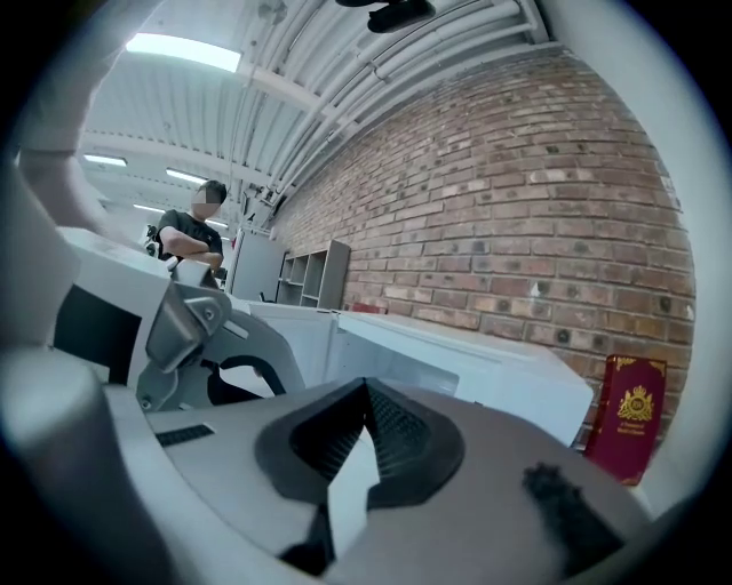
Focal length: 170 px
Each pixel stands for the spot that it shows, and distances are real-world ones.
A straight line from point (x=347, y=336) to point (x=431, y=234) would be 465 mm long.
Of point (x=468, y=149) and point (x=310, y=178), the more remote from the camera is point (x=310, y=178).
In the real scene, point (x=468, y=149) and point (x=414, y=264) are separated by 520 mm, point to point.
